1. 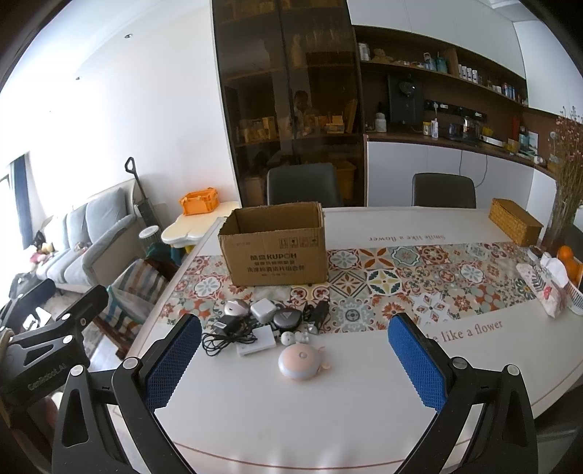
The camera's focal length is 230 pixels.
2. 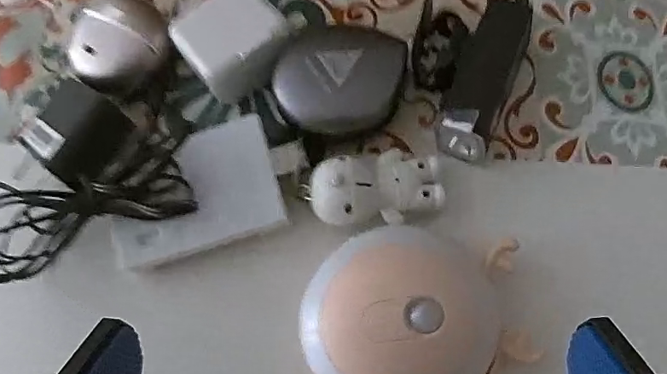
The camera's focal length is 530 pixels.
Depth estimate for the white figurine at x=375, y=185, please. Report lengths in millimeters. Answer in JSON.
{"estimate_mm": 198}
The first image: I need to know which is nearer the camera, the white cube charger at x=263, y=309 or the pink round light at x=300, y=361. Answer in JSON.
{"estimate": "pink round light"}
